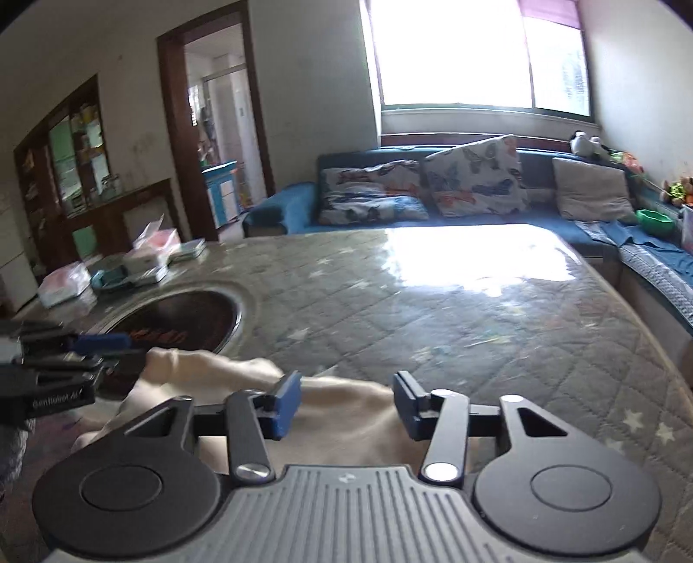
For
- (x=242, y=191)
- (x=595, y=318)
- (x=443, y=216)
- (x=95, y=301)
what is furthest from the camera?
(x=242, y=191)

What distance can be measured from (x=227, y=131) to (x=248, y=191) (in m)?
0.937

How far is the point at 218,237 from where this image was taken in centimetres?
289.6

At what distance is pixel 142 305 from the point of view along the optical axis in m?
0.452

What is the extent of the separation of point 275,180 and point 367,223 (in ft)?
3.000

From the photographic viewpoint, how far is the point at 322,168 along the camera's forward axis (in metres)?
1.956

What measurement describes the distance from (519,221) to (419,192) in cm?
61.1

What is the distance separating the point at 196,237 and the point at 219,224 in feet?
2.343

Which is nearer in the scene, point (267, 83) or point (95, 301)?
point (95, 301)

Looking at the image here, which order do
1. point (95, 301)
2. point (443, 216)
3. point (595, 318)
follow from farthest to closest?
point (443, 216)
point (95, 301)
point (595, 318)

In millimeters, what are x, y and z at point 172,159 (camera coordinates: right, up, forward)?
(-1409, 1153, 2160)

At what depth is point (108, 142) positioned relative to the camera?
6.882 feet

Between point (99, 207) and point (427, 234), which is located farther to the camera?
point (99, 207)

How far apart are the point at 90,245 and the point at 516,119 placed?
14.957 ft

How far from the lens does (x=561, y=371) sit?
0.746 feet

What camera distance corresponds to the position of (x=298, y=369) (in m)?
0.280

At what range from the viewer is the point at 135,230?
2.272 m

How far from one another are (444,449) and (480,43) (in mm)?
3112

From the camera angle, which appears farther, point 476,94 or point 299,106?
point 476,94

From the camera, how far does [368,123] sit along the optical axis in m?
1.875

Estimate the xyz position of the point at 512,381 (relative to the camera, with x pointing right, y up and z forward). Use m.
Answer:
(0.136, -0.065, 0.232)

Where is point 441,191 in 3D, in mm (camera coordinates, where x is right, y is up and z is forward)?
(560, 643, 1759)

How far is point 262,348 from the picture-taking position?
0.313m
